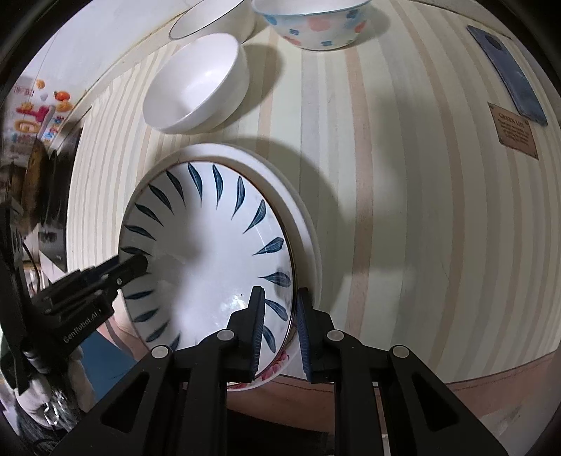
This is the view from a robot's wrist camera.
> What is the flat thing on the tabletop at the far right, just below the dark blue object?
A small brown card or label
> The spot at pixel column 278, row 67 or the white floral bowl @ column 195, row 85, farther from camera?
It would be the white floral bowl @ column 195, row 85.
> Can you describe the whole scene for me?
A wide-angle view looks down on a striped tabletop holding a stack of dishes, with a white bowl decorated with dark blue leaf shapes on top. More bowls sit near the top edge, and a dark blue object and a small brown card lie at the right. Black gripper parts reach in from the bottom, and another black device is at the left.
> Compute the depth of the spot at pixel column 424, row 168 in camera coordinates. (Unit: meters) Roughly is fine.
It's about 0.13 metres away.
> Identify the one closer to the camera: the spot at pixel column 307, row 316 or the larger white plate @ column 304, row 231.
The spot at pixel column 307, row 316 is nearer.
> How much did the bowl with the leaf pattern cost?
The photo doesn't show what the bowl cost, so I can't tell.
